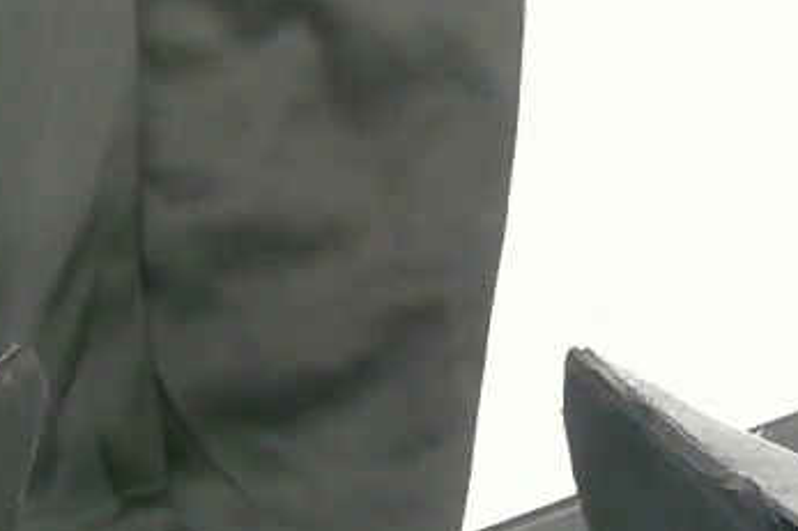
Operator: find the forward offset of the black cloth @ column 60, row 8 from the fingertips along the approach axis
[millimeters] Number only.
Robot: 95
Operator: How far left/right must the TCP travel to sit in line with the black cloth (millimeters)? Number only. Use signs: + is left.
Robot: 58
